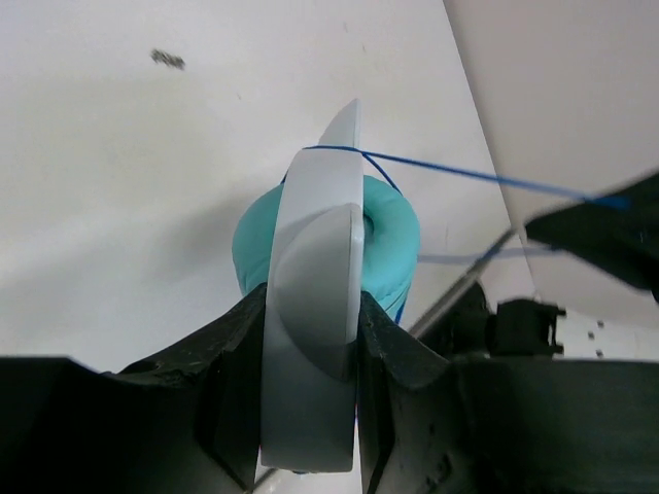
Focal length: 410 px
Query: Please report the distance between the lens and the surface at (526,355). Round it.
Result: About 49 centimeters
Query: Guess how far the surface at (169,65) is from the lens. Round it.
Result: About 36 centimeters
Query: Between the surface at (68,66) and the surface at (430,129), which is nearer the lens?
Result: The surface at (68,66)
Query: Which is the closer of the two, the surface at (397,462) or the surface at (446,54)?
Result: The surface at (397,462)
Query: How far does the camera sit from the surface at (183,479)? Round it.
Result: About 7 centimeters
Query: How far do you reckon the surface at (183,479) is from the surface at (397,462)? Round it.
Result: About 4 centimeters
